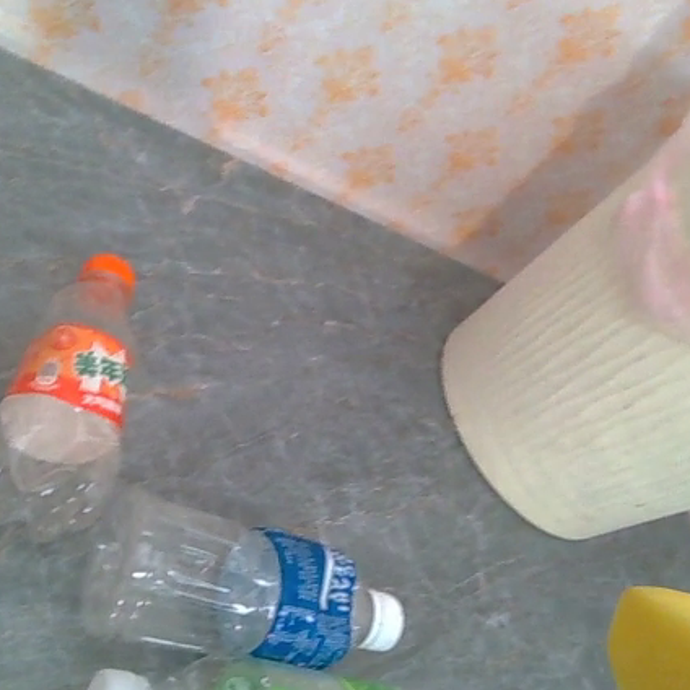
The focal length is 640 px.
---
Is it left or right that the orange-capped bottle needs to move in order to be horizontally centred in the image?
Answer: right
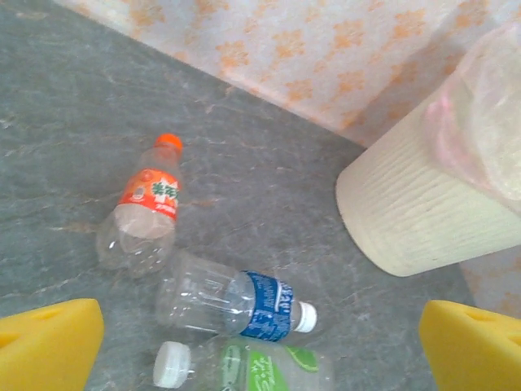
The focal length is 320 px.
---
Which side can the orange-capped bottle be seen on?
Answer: left
